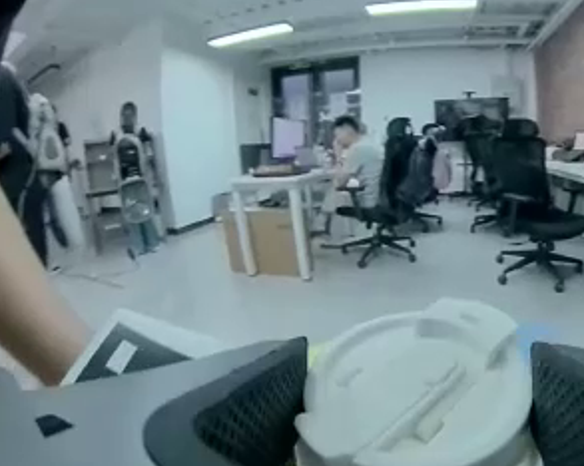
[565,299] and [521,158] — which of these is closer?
[565,299]

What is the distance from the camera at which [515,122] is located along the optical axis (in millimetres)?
1695

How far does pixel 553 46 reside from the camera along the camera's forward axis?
2.402 m

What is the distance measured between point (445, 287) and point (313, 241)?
1.523 metres

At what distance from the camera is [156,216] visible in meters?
3.847

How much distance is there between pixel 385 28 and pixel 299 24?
1.304 m

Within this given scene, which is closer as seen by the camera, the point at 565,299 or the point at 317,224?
the point at 565,299

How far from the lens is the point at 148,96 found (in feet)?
12.867

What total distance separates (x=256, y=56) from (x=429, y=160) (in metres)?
4.523

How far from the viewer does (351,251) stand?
2.747 meters

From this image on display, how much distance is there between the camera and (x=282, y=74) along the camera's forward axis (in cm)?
528.7

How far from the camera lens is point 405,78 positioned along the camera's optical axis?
4.165 m

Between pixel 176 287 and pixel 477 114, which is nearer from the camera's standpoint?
pixel 176 287

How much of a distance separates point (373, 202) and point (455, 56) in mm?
3362

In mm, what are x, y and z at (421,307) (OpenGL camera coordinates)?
(728, -461, -1647)

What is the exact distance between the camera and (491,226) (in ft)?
8.995

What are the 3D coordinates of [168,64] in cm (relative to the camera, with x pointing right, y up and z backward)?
(-176.2, 210.0, -382.9)
